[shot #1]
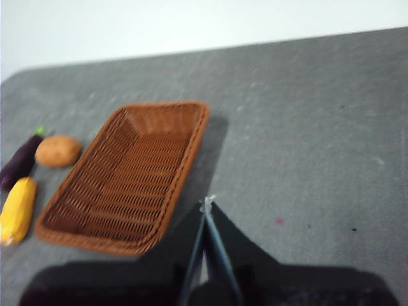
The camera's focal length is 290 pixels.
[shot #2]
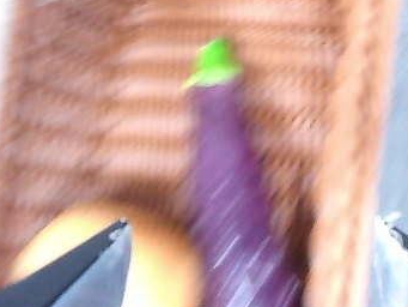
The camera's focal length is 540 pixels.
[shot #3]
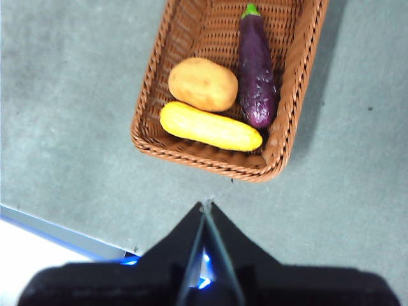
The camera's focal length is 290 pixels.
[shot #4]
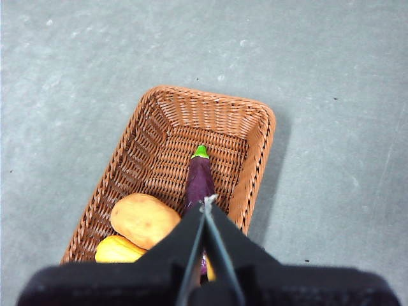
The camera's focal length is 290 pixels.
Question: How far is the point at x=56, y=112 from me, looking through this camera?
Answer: ~19.6 in

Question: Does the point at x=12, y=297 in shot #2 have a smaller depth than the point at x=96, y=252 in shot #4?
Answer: yes

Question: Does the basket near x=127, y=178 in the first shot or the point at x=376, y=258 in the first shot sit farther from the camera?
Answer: the basket near x=127, y=178 in the first shot

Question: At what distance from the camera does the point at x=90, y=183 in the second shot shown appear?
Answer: ~12.3 in

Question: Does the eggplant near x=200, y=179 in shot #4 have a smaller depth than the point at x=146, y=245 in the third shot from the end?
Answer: no

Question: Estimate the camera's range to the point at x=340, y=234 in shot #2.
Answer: ~8.1 in

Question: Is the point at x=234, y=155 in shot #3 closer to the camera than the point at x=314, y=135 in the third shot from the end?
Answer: no

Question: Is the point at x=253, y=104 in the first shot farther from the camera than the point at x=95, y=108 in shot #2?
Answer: yes

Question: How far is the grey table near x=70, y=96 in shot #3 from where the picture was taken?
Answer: ~18.3 in

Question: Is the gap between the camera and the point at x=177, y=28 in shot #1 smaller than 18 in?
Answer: no

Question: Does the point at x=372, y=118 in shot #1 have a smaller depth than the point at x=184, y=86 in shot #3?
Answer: no

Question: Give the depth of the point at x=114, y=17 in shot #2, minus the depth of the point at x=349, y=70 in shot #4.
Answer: -5.9 in

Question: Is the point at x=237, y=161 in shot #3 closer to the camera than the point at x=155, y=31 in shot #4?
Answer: yes

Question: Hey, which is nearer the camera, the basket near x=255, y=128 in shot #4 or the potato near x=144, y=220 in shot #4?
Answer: the potato

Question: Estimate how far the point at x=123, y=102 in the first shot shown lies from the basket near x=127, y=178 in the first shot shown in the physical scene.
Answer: ~10.3 in

